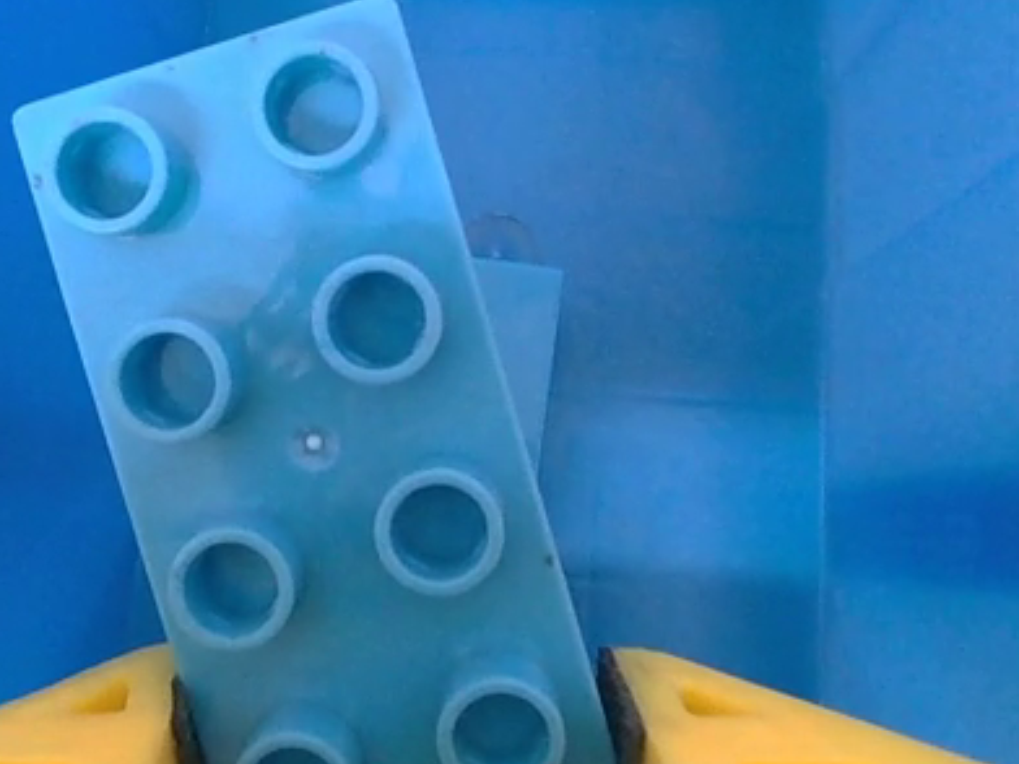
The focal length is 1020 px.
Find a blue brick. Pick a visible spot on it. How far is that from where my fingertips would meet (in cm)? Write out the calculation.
Where the fingertips would meet: at (417, 698), depth ≈ 9.3 cm
Blue brick: at (243, 196), depth ≈ 8.2 cm
Forward = object depth - fingertip depth = 8.2 - 9.3 = -1.1 cm
Right of the fingertips ≈ -1.4 cm
Down from the fingertips ≈ -4.5 cm
Straight-line distance = sqrt(forward^2 + right^2 + down^2) = sqrt((-1.1)^2 + (-1.4)^2 + (-4.5)^2) = 4.8 cm
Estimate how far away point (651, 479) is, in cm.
18.6
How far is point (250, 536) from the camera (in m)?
0.081
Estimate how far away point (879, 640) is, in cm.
15.7
